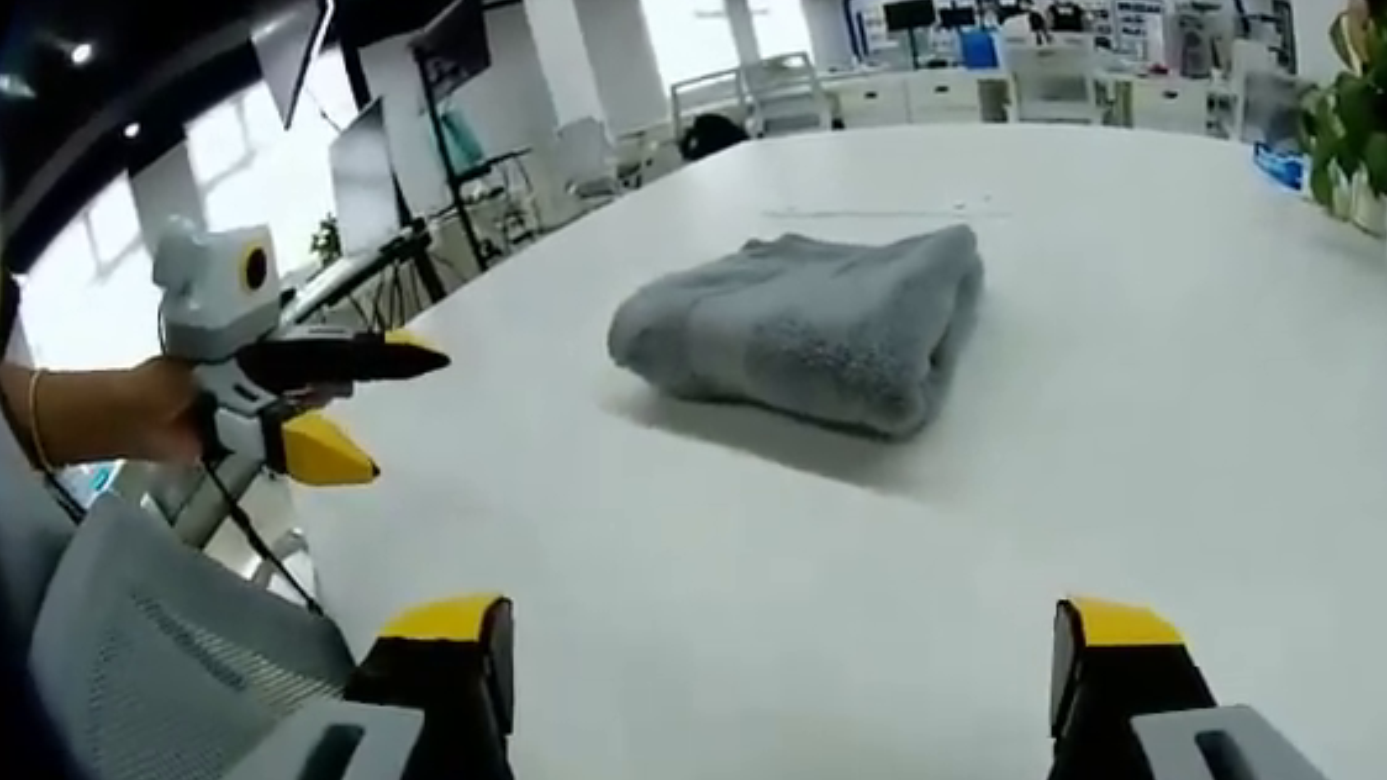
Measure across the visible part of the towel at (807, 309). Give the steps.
True size ≈ 19.8 cm
Opposite edges: (652, 279), (965, 340)
Size in pixels = √((965 - 652)² + (340 - 279)²) = 319 px
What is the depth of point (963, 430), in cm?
23.7
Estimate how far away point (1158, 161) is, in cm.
55.0
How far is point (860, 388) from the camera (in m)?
0.222
